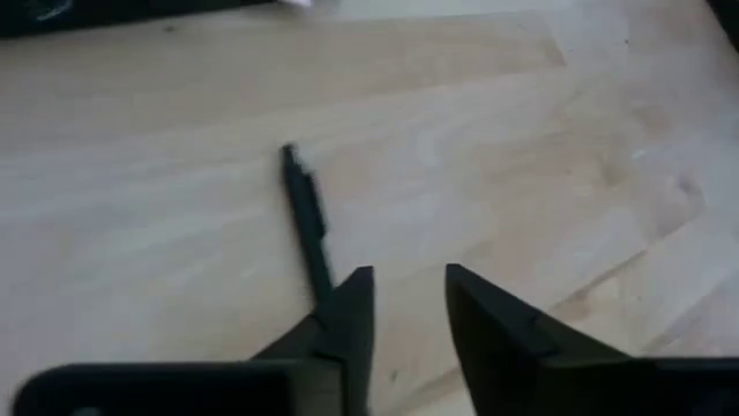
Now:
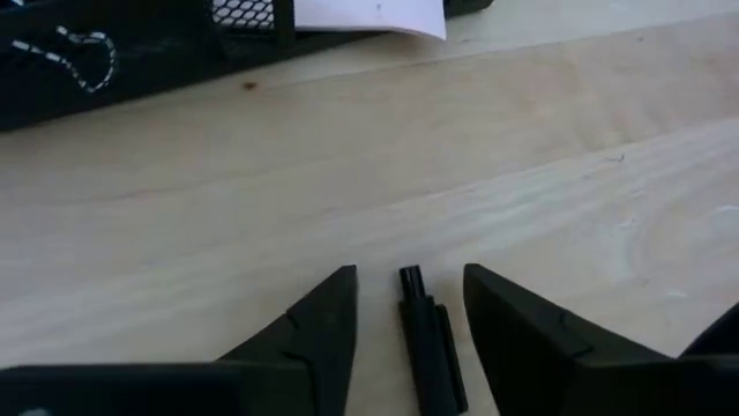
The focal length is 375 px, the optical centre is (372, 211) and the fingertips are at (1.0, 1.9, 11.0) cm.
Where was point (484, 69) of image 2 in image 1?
[341, 32]
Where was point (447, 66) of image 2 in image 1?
[315, 28]
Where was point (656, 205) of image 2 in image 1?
[459, 123]
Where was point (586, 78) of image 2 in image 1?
[416, 43]
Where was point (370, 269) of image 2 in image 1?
[257, 151]
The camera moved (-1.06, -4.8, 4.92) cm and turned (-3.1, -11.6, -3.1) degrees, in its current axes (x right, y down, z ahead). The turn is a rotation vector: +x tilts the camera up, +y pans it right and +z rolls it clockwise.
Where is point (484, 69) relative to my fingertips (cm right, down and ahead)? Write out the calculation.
In image 1: (341, 32)
Lens distortion: small
Without the rotation = (341, 32) rotated by (3.1, 11.6, 3.1) degrees = (428, 6)
Parallax in y = 6 - 69 = -63 px
Pixels from centre = 6 - 211 = -205 px
Depth = (focal length · move down - pixels from centre · move ahead) / parallax = (375 · (-4.8) - (-205) · 4.92) / (-63) = (-1800 - (-1008.6)) / (-63) = -791.4 / (-63) = 12.6 cm
Right of the camera = (x - centre x) · depth / focal length = (484 - 372) · 12.6 / 375 = 3.8 cm
Down from the camera = (y - centre y) · depth / focal length = (69 - 211) · 12.6 / 375 = -4.8 cm
Offset = (right, down, depth) - fingertips = (3.8, -4.8, 12.6) - (1.0, 1.9, 11.0) = (2.8, -6.7, 1.6) cm
Between the fingers? no
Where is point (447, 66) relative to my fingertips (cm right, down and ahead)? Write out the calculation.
In image 1: (315, 28)
Lens distortion: small
Without the rotation = (315, 28) rotated by (3.1, 11.6, 3.1) degrees = (402, 3)
Parallax in y = 3 - 66 = -63 px
Pixels from centre = 3 - 211 = -208 px
Depth = (focal length · move down - pixels from centre · move ahead) / parallax = (375 · (-4.8) - (-208) · 4.92) / (-63) = (-1800 - (-1023.36)) / (-63) = -776.64 / (-63) = 12.3 cm
Right of the camera = (x - centre x) · depth / focal length = (447 - 372) · 12.3 / 375 = 2.5 cm
Down from the camera = (y - centre y) · depth / focal length = (66 - 211) · 12.3 / 375 = -4.8 cm
Offset = (right, down, depth) - fingertips = (2.5, -4.8, 12.3) - (1.0, 1.9, 11.0) = (1.5, -6.7, 1.3) cm
Between the fingers? no
